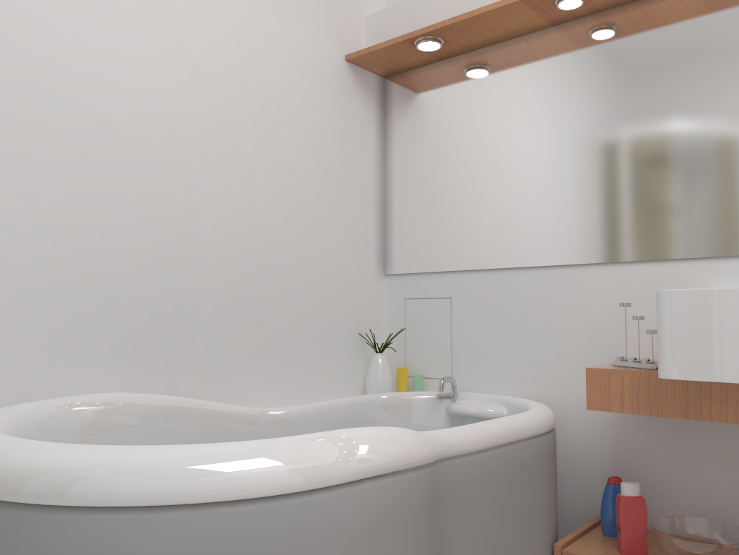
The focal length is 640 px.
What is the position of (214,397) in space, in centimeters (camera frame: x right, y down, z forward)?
(-51, 40, 211)

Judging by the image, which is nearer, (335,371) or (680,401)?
(680,401)

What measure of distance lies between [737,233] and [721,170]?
20cm

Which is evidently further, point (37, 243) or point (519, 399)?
point (519, 399)

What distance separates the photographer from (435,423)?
2.42 metres

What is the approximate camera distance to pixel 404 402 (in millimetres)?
2428

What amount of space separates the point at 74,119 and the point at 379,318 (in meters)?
1.46

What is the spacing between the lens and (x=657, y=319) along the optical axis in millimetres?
1591

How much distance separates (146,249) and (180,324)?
0.85 feet

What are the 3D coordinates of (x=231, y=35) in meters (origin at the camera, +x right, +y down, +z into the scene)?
(-0.48, -0.84, 2.22)

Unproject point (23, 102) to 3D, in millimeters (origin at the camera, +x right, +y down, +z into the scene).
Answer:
(-912, -461, 1687)

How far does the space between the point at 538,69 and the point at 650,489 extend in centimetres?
153

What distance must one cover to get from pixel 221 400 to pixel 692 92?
183cm

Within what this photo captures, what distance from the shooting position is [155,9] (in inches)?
78.7

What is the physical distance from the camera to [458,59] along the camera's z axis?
8.62 ft

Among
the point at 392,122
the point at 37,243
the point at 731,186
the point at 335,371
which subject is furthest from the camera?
the point at 392,122

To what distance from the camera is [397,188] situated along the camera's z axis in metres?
2.80

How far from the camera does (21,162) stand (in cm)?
168

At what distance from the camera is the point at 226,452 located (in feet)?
3.29

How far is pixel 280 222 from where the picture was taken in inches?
93.1

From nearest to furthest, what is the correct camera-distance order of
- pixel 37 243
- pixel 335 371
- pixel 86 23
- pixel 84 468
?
pixel 84 468, pixel 37 243, pixel 86 23, pixel 335 371

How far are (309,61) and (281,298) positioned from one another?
943 millimetres

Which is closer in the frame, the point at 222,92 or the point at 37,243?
the point at 37,243
